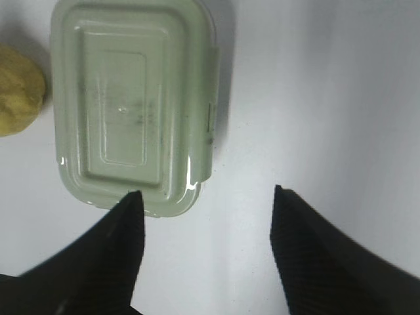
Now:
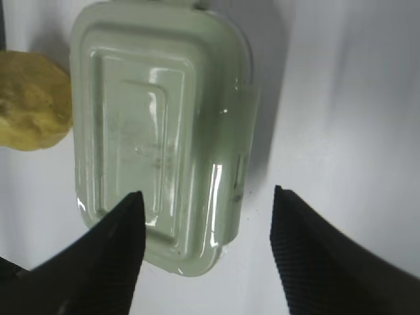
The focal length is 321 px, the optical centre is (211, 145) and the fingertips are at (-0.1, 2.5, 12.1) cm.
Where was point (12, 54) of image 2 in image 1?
out of view
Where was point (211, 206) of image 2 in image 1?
[190, 151]
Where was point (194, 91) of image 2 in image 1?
[171, 53]
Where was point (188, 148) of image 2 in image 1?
[168, 102]
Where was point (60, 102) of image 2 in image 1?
[30, 85]
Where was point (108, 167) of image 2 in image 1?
[93, 132]
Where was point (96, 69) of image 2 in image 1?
[79, 43]
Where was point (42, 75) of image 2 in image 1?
[12, 61]
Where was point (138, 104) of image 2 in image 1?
[120, 69]
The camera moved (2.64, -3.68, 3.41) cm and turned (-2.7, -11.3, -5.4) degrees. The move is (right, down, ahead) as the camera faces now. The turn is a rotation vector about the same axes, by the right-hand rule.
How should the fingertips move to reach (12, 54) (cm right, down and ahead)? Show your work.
Same point in image 1: out of view, so can't triangulate
Depth by eye ≈ 23.6 cm
Right of the camera ≈ -14.4 cm
Down from the camera ≈ -6.7 cm
Offset = (right, down, depth) − fingertips = (-14.4, -6.7, 23.6) − (-0.1, 2.5, 12.1) = (-14.3, -9.2, 11.5) cm
Would the fingertips close on that exact spot? no
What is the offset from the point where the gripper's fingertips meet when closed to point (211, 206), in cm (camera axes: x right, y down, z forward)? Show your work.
Same point in image 1: (190, 151)
Lens distortion: small
With the camera's turn undone = (190, 151) rotated by (2.7, 11.3, 5.4) degrees = (254, 137)
Parallax in y = 137 − 206 = -69 px
Pixels from centre = 137 − 145 = -8 px
Depth = (focal length × move down − pixels from centre × move ahead) / parallax = (321 × (-3.68) − (-8) × 3.41) / (-69) = (-1181.28 − (-27.28)) / (-69) = -1154 / (-69) = 16.7 cm
Right of the camera = (x − centre x) × depth / focal length = (211 − 211) × 16.7 / 321 = 0.0 cm
Down from the camera = (y − centre y) × depth / focal length = (206 − 145) × 16.7 / 321 = 3.2 cm
Offset = (right, down, depth) − fingertips = (0.0, 3.2, 16.7) − (-0.1, 2.5, 12.1) = (0.1, 0.7, 4.6) cm
Would the fingertips close on that exact spot? no
